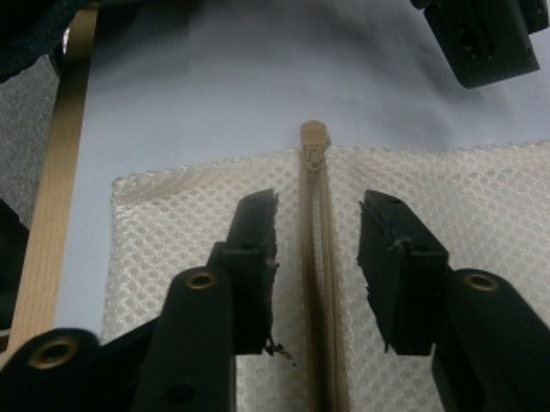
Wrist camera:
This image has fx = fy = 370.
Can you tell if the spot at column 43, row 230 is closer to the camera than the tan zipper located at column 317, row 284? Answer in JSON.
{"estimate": false}
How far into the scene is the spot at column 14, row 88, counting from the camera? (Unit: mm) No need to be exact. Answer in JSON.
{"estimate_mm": 944}
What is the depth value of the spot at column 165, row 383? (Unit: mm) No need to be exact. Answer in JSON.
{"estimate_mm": 50}
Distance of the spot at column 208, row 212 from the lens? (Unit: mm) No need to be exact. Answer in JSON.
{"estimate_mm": 134}
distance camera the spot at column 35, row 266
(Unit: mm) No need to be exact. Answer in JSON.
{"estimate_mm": 151}
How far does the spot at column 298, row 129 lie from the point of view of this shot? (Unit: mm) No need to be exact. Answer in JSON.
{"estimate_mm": 159}
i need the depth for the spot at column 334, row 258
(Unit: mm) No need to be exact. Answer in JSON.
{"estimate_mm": 126}
